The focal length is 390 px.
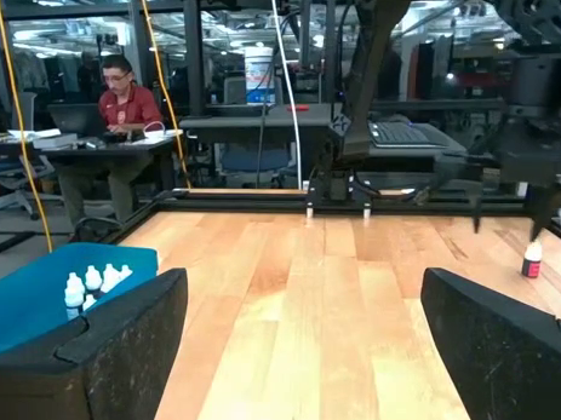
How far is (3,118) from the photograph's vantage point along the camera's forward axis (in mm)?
3320

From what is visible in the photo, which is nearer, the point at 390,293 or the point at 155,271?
the point at 155,271

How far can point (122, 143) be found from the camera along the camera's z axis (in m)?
2.130

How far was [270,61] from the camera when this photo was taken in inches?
57.28

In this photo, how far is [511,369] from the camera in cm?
7.3

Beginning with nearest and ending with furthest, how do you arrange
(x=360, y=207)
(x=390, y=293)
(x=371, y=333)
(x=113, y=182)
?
(x=371, y=333)
(x=390, y=293)
(x=360, y=207)
(x=113, y=182)

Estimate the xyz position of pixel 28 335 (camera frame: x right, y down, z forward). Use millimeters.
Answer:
(-254, 127, 385)

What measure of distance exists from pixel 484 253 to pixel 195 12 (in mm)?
960

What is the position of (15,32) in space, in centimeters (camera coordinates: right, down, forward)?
(-218.4, -146.5, 318.3)

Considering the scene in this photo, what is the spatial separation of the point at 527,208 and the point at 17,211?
372.8 cm

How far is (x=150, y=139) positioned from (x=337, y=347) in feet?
6.718

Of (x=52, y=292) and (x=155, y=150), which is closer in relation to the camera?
(x=52, y=292)

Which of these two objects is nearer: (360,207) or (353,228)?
(353,228)

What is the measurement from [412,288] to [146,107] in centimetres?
232.9

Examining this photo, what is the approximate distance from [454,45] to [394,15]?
244.6 cm

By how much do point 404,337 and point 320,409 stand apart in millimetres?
131

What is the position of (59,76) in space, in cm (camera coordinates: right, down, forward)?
(-186.2, -112.4, 327.4)

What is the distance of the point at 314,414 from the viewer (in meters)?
0.300

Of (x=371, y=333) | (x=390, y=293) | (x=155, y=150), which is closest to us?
(x=371, y=333)

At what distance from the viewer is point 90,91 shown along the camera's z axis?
3.295m

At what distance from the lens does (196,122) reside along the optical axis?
114.3 cm

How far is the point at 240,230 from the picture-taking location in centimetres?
68.4

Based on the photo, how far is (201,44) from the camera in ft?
3.683
